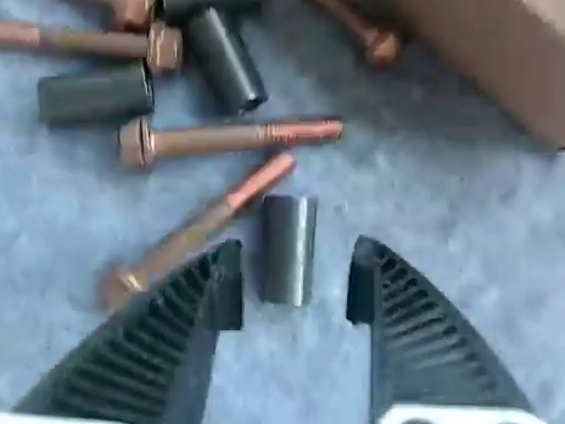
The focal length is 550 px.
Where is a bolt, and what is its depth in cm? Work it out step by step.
Location: (200, 223)
Opposite edges: (102, 299), (294, 162)
Apparent size = sqrt((294 - 102)^2 + (299 - 162)^2) = 236 px
Physical size: about 7.5 cm
Depth = focal length * physical size / apparent size = 550 * 7.5 / 236 = 17.5 cm
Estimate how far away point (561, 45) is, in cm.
15.1
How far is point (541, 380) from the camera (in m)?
0.190
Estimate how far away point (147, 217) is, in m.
0.190
